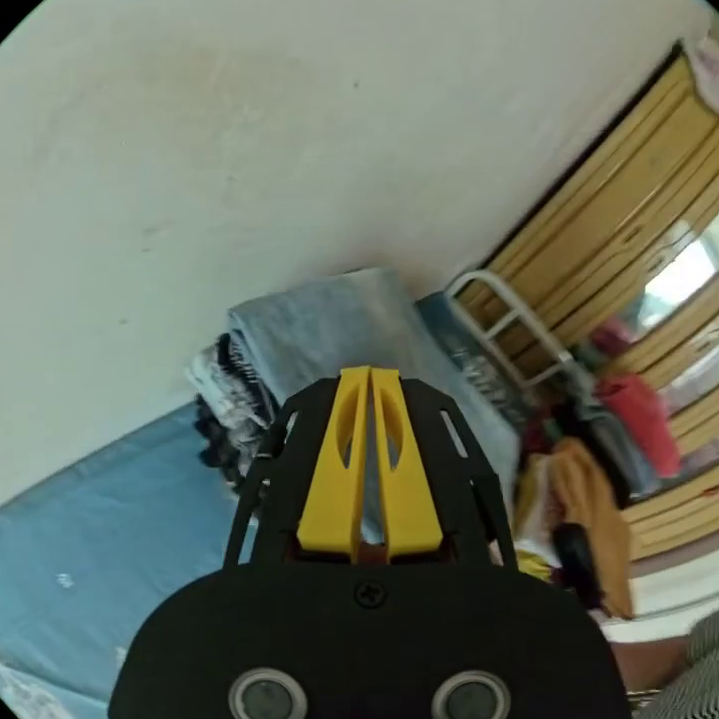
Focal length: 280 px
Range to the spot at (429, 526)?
62 mm

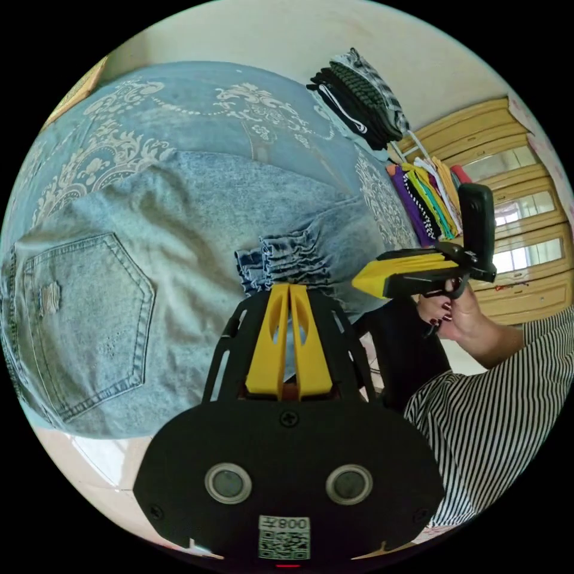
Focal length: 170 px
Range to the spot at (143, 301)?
157 mm

